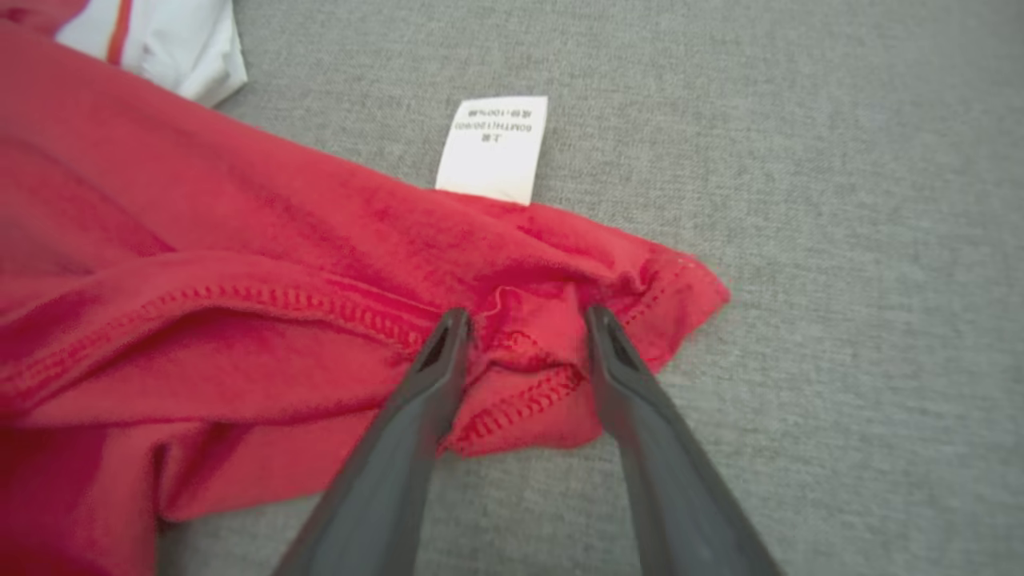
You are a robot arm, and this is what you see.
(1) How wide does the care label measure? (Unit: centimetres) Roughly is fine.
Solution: Roughly 3 cm
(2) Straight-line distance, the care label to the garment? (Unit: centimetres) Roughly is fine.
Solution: Roughly 7 cm
